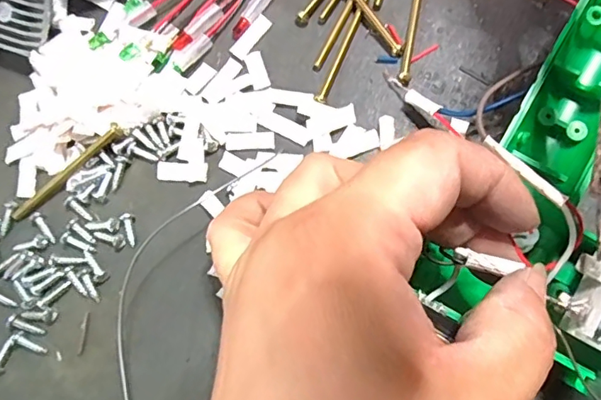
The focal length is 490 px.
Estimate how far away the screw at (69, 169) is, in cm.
20.3
